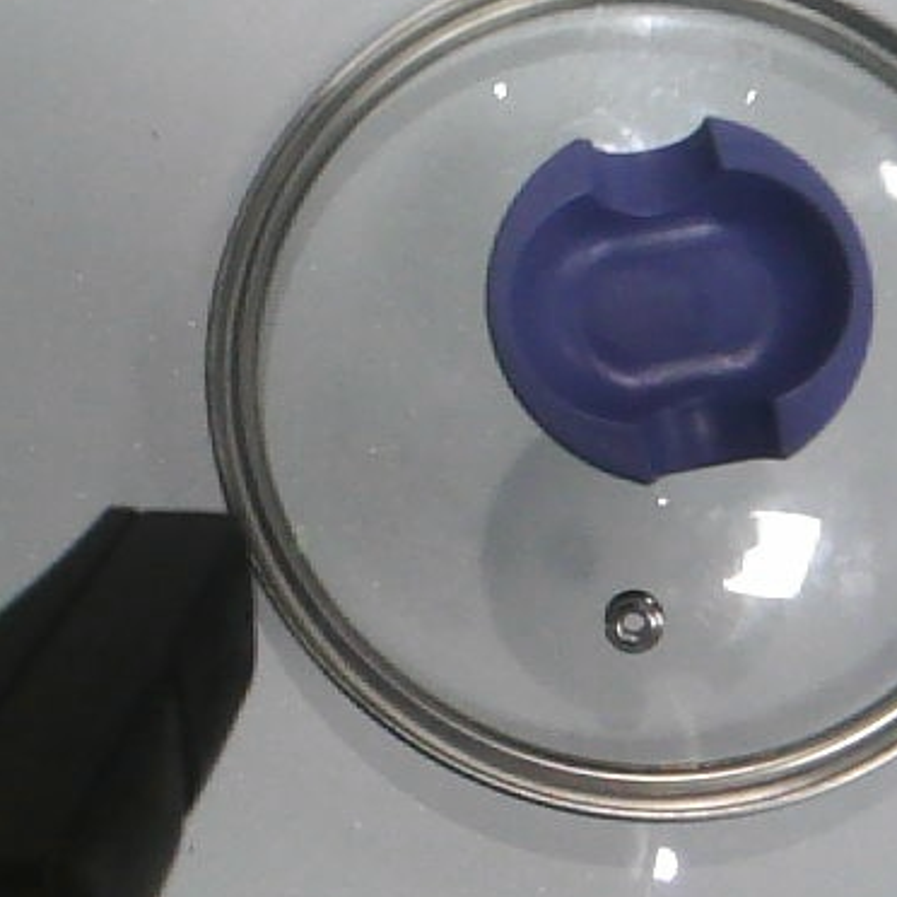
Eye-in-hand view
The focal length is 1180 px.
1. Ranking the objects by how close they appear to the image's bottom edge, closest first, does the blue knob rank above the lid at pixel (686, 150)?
Yes.
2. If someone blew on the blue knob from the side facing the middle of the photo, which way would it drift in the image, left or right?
Right.
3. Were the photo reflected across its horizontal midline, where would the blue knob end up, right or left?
Right.
